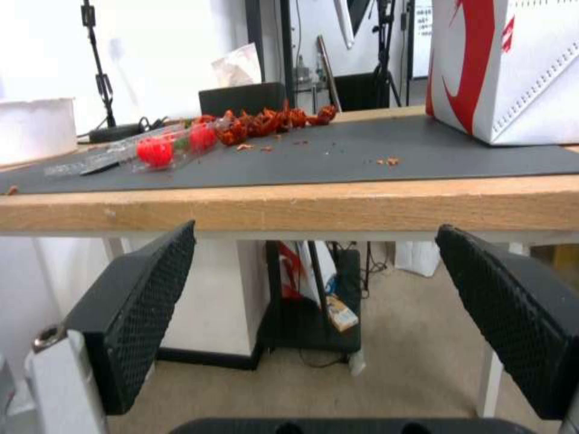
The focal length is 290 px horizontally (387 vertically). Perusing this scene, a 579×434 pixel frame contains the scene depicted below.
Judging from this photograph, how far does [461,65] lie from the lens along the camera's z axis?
34.4 centimetres

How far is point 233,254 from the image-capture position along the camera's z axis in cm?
108.5

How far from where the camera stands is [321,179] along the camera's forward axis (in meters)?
0.261

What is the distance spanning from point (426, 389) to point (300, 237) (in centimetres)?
102.1

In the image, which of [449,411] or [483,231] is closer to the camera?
[483,231]

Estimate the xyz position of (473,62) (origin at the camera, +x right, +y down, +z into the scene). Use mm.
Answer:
(204, -127, 317)

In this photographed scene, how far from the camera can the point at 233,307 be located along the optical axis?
1.139 meters

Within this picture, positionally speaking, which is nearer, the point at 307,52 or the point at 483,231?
the point at 483,231

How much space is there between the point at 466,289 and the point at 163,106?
3.389 feet

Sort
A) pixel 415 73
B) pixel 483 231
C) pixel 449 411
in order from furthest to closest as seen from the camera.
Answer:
pixel 415 73, pixel 449 411, pixel 483 231

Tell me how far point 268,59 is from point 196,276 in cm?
69.2

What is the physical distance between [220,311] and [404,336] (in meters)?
0.779

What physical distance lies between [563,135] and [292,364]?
1076 mm

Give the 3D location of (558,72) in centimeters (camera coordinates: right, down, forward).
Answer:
(24.8, -9.8, 26.2)

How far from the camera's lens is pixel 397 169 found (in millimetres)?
260

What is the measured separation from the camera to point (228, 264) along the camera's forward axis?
43.26 inches

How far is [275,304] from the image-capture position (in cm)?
126.6

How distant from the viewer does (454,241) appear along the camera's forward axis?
0.108 meters

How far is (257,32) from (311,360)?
955 mm

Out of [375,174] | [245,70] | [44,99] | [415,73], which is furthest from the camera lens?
[415,73]

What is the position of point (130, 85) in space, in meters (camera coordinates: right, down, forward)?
(-0.527, -0.329, 0.982)

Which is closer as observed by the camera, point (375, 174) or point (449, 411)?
point (375, 174)

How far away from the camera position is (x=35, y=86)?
105.8 cm
